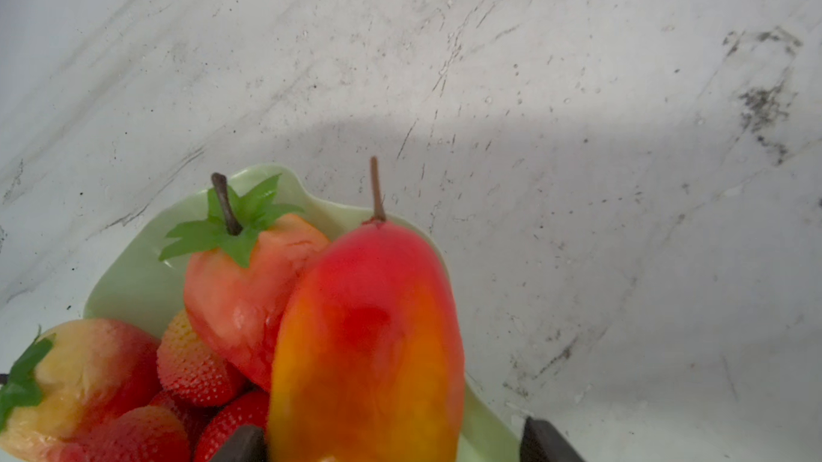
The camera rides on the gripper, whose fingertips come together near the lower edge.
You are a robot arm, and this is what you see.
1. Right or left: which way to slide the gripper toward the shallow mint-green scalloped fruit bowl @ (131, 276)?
Should be left.
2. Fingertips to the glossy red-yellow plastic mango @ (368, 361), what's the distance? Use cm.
It's 2.1 centimetres.
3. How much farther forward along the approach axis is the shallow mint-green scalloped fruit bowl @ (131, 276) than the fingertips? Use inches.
Something like 4.1 inches.
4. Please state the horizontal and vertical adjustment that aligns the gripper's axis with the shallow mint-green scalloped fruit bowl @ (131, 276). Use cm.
It's 12.5 centimetres to the left and 2.9 centimetres down.
